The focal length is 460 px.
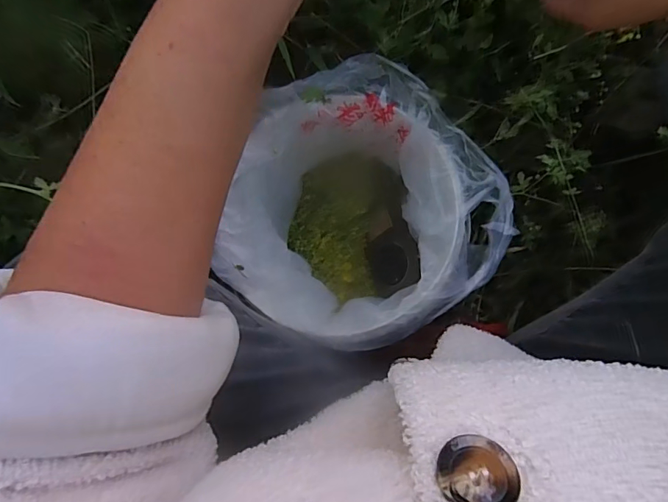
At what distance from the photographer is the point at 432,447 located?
0.149 meters

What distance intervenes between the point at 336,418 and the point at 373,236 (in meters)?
0.379

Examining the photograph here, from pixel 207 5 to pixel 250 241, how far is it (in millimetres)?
267

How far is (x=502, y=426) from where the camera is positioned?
153 mm

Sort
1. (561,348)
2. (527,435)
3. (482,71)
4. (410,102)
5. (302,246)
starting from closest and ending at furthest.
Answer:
(527,435) < (561,348) < (410,102) < (482,71) < (302,246)

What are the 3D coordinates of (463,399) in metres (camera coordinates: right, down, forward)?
(0.046, 0.053, 0.163)

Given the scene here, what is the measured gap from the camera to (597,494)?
0.138 metres

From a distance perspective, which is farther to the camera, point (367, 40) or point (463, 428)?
point (367, 40)

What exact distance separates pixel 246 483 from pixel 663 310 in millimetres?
310

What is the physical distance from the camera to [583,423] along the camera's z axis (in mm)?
152

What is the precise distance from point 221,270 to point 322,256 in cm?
22.0

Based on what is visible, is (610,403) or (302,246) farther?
(302,246)

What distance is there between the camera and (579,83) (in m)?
0.485

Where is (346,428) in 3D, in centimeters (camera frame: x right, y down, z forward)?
(0.6, 8.6, 22.5)

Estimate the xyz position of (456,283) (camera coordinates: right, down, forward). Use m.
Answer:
(0.113, 0.029, 0.419)

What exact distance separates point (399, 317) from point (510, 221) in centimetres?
14.2

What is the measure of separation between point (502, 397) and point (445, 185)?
26.8 cm

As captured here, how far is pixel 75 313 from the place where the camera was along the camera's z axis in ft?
0.544

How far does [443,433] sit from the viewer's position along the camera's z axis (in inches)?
5.99

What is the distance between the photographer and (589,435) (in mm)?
150

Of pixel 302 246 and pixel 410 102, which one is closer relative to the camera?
pixel 410 102

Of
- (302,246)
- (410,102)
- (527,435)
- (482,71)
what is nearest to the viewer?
(527,435)

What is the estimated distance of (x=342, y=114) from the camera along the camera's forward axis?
42.6 centimetres
